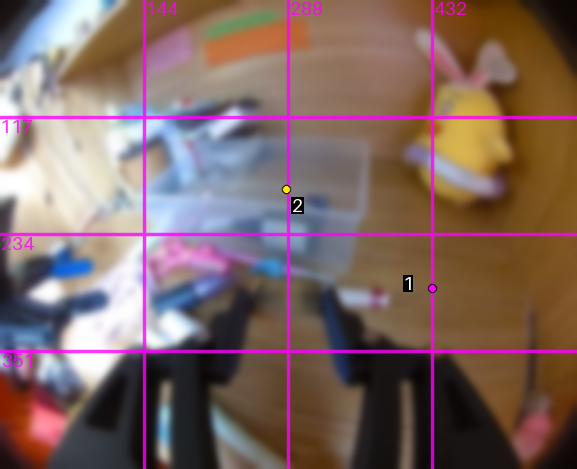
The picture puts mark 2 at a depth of 32 cm.
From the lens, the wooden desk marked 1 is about 17 cm away.
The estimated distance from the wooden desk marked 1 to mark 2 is 24 cm.
